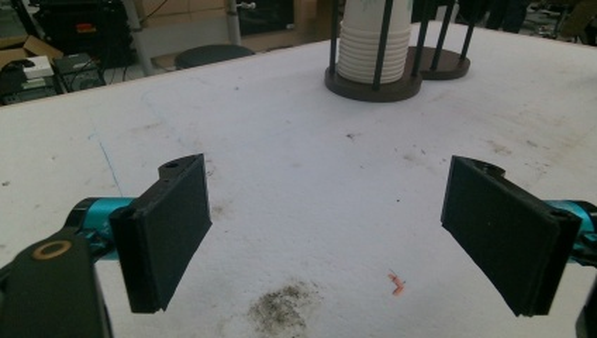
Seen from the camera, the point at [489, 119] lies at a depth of 28.2 centimeters.
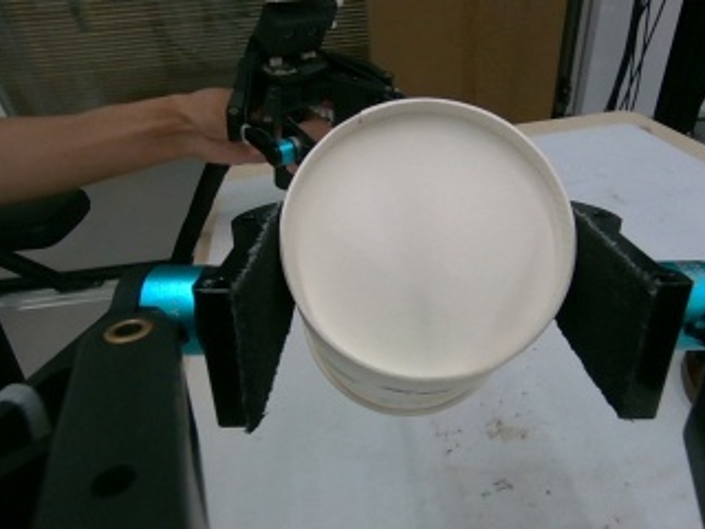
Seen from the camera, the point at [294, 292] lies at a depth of 8.5 centimeters.
